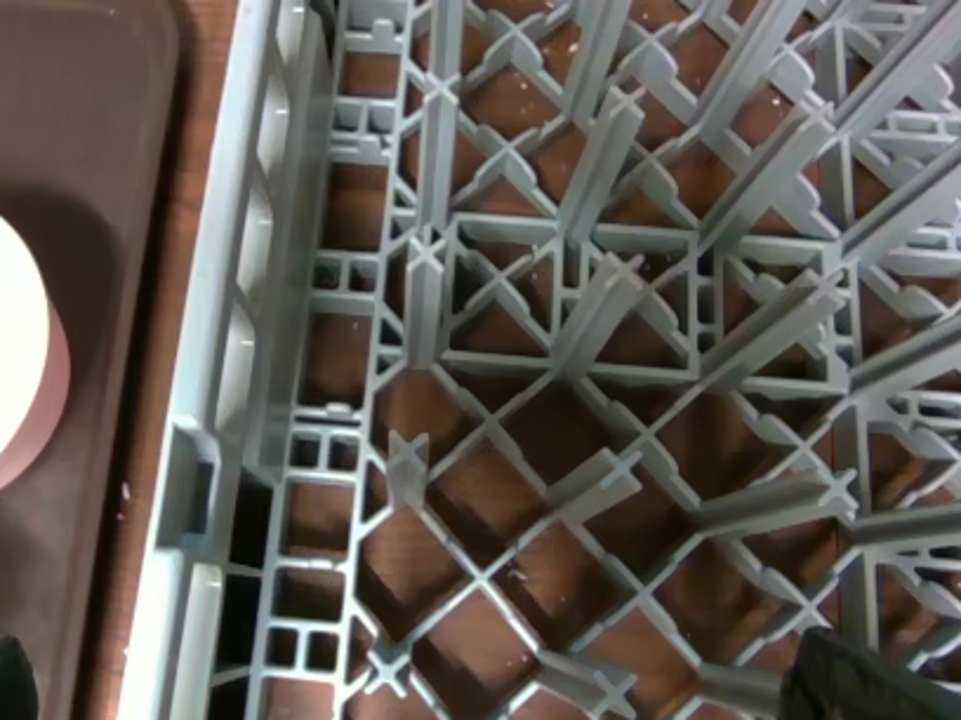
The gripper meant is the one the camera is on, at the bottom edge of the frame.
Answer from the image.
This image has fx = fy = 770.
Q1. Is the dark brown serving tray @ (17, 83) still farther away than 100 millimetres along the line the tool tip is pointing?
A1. Yes.

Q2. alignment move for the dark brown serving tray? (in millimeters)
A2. Left: 162 millimetres; up: 67 millimetres.

